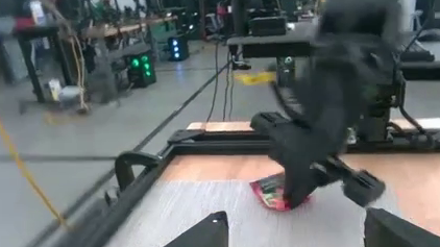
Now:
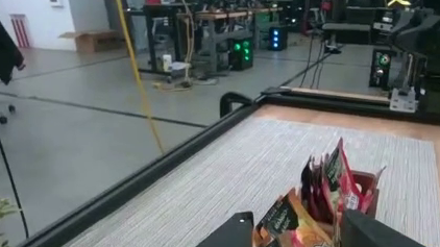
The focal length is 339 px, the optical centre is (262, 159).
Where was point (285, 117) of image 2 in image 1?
[204, 173]
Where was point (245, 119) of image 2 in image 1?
[153, 187]
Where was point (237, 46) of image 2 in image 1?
[135, 62]
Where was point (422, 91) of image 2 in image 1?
[361, 117]
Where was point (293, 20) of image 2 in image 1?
[190, 26]
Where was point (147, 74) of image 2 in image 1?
[33, 106]
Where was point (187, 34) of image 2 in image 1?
[74, 55]
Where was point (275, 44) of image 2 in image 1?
[177, 54]
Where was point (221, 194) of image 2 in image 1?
out of view
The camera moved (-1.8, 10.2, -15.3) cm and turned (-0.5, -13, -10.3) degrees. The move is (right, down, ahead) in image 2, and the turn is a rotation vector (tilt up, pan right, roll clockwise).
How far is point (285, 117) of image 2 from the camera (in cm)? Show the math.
Same point in image 1: (204, 173)
Lens distortion: small
Without the rotation = (204, 173) rotated by (0.5, 13, 10.3) degrees = (280, 166)
Shift in y = 166 − 117 = 49 px
Pixels from centre = 166 − 159 = 7 px
Depth = (focal length × move down − pixels from centre × move ahead) / shift = (339 × 10.2 − 7 × (-15.3)) / 49 = (3457.8 − (-107.1)) / 49 = 3564.9 / 49 = 72.8 cm
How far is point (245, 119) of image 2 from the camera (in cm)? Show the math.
Same point in image 1: (153, 187)
Lens distortion: small
Without the rotation = (153, 187) rotated by (0.5, 13, 10.3) degrees = (230, 171)
Shift in y = 171 − 119 = 52 px
Pixels from centre = 171 − 159 = 12 px
Depth = (focal length × move down − pixels from centre × move ahead) / shift = (339 × 10.2 − 12 × (-15.3)) / 52 = (3457.8 − (-183.6)) / 52 = 3641.4 / 52 = 70.0 cm
